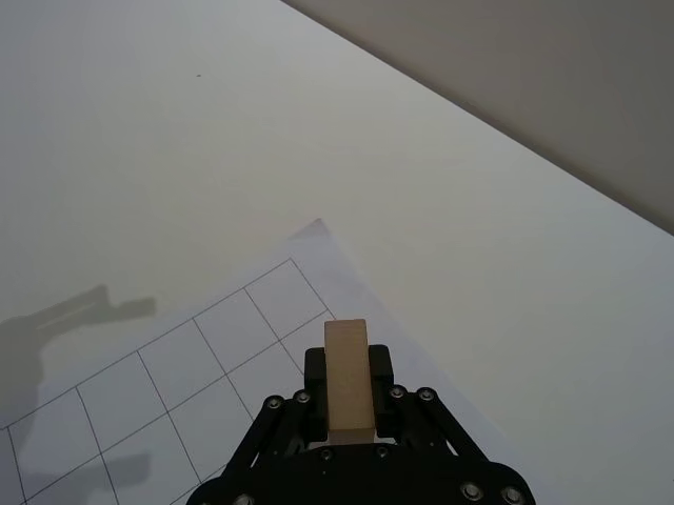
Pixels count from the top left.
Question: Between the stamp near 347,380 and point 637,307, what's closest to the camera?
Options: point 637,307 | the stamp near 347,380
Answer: the stamp near 347,380

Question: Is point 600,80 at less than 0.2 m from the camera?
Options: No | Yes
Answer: No

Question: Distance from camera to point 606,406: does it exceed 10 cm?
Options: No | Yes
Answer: Yes

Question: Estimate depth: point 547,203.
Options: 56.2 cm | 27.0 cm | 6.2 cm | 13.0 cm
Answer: 27.0 cm

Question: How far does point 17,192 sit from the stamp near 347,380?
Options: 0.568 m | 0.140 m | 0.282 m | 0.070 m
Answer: 0.282 m

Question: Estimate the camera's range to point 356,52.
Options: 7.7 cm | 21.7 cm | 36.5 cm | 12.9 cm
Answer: 36.5 cm

